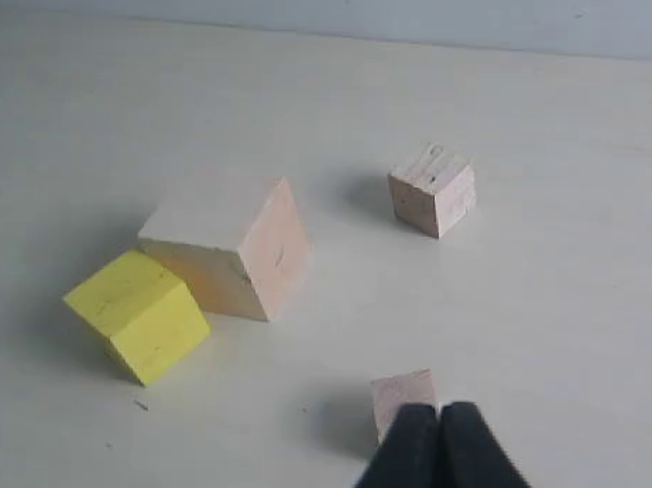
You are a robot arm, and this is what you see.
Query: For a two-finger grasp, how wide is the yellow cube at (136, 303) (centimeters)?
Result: ~8.2 centimeters
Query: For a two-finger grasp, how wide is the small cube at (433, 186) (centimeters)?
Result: ~7.4 centimeters
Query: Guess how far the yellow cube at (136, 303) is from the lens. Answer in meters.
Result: ~0.466 meters
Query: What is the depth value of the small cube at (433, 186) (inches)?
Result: ~20.9 inches
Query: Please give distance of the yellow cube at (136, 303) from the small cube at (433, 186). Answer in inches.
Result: ~8.9 inches
